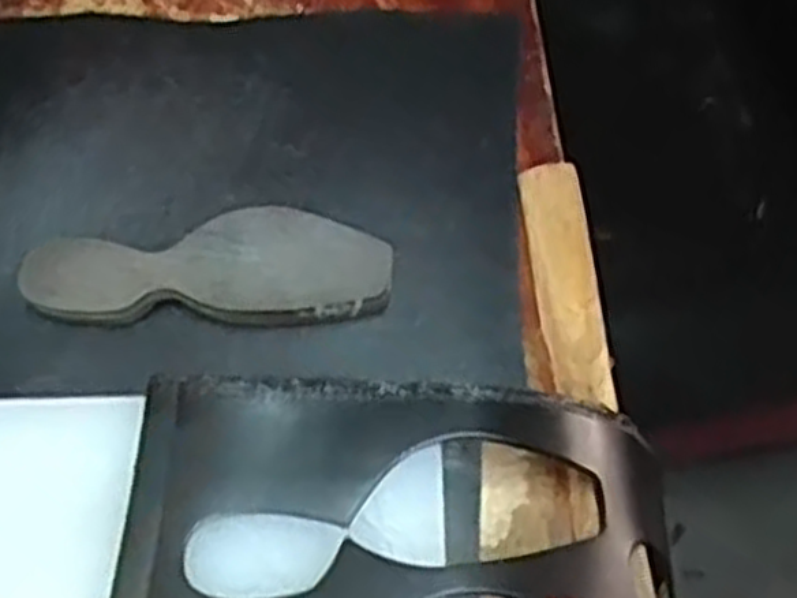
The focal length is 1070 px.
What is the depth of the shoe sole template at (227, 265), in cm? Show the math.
Endpoints: (20, 265), (392, 265)
Actual size: about 21.2 cm
Size in the image = 392 - 20 = 372 px
Depth = focal length * actual size / size in the image = 1070 * 21.2 / 372 = 61.0 cm
